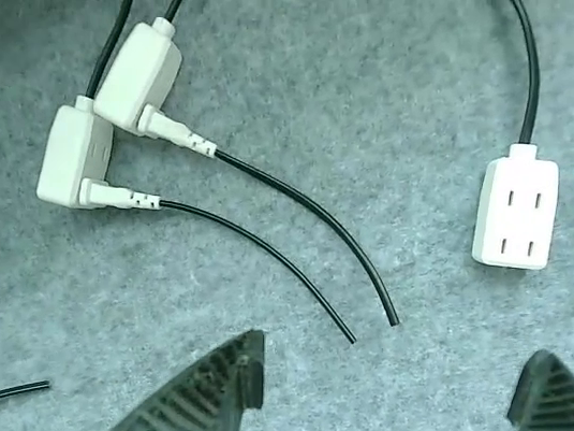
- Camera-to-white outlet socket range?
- 8.7in.
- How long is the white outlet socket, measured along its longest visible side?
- 2.2in.
